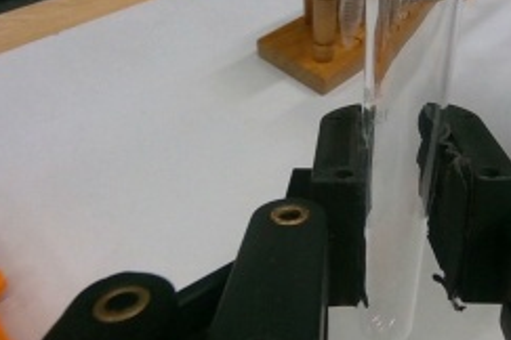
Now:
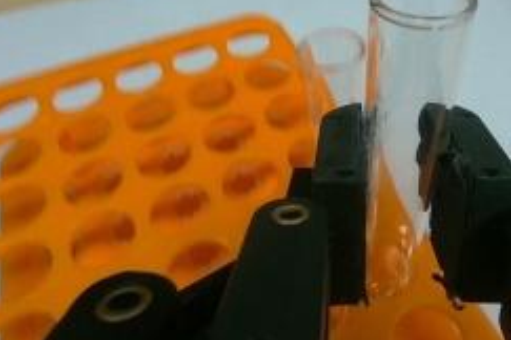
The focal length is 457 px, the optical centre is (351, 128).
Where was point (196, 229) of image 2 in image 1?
out of view
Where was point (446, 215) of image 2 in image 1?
on the gripper
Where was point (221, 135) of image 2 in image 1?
out of view
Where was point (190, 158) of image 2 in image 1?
out of view
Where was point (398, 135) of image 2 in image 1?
moved
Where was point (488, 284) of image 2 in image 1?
on the gripper
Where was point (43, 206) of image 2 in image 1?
out of view
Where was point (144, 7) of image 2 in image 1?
out of view
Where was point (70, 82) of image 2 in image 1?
out of view
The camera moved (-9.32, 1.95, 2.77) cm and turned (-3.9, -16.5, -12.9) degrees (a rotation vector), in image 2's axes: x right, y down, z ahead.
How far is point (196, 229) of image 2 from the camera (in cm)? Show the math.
In image 1: out of view, so can't triangulate
Depth ≈ 13.3 cm
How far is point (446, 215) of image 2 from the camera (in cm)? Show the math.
In image 1: it moves with the camera, so can't triangulate
Depth ≈ 8.4 cm
